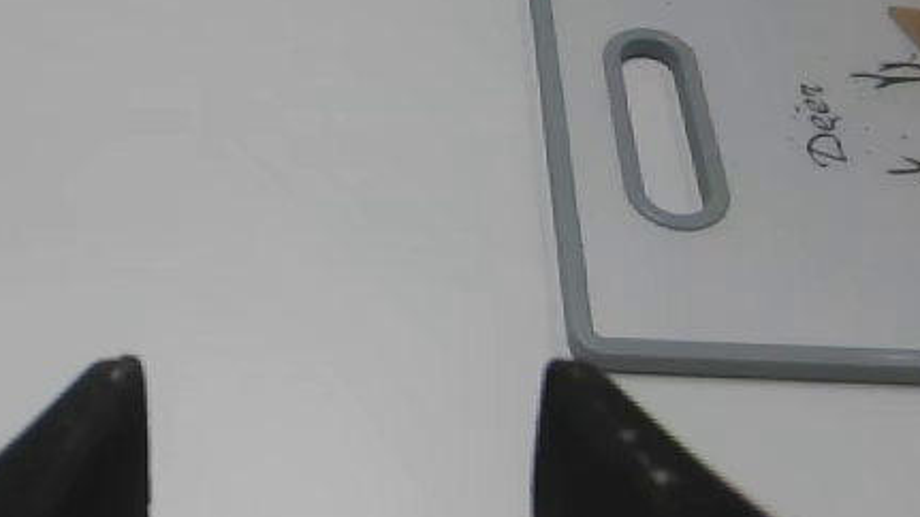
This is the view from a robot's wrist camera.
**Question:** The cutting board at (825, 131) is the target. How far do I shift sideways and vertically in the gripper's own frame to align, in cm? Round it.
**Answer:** Shift 20 cm right and 7 cm down.

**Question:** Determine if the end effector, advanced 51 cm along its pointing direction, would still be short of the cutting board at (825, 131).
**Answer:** no

